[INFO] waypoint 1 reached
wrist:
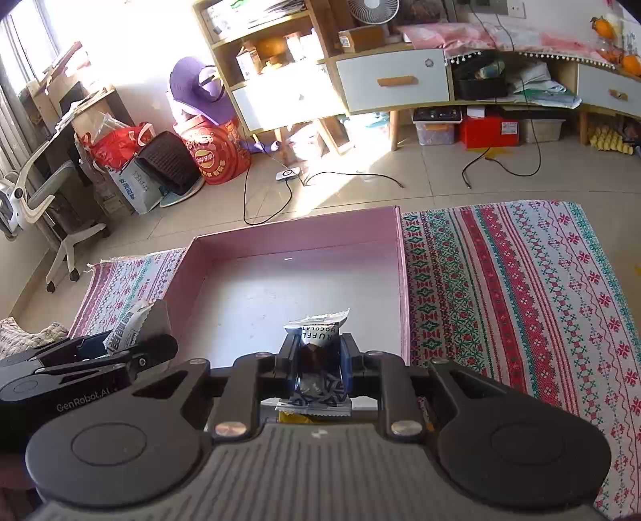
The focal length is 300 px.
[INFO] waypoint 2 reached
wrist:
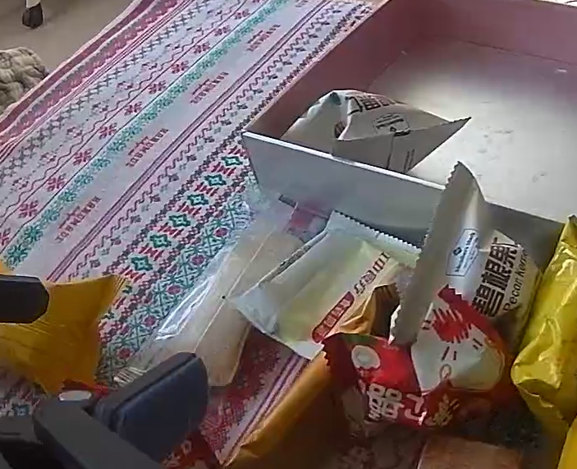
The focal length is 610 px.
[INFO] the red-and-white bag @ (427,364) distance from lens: 19cm.
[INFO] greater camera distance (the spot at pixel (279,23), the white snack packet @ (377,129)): The spot at pixel (279,23).
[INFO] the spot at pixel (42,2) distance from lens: 162cm.
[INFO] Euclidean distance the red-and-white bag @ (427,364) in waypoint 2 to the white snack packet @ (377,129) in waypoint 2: 13cm.
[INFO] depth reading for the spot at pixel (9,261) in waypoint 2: 36cm.
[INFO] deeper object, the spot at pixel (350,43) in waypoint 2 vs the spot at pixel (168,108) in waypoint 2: The spot at pixel (168,108) in waypoint 2.
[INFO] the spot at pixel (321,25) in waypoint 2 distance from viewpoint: 46cm.
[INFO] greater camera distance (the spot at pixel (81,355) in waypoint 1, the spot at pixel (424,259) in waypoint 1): The spot at pixel (424,259) in waypoint 1.
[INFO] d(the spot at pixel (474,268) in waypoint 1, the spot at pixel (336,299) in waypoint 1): 14cm.
